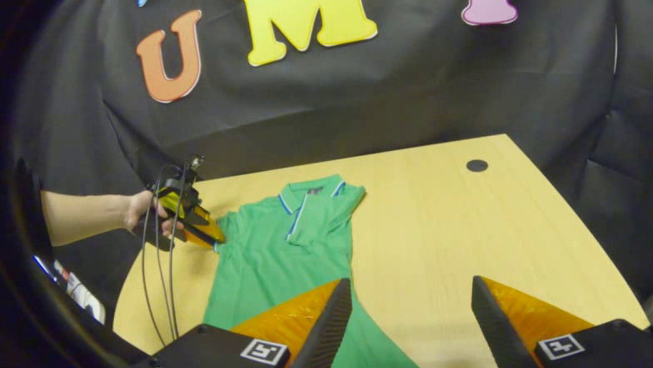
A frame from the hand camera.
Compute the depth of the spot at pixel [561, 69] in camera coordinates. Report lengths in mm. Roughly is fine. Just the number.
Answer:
447
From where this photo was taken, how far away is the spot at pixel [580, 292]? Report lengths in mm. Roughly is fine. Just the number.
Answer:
217
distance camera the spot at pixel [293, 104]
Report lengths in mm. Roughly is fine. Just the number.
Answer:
698
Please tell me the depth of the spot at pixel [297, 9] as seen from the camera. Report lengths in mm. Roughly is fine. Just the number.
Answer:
541
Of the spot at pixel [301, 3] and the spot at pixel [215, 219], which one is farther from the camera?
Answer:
spot at pixel [215, 219]
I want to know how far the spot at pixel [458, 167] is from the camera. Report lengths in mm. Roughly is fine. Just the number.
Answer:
582
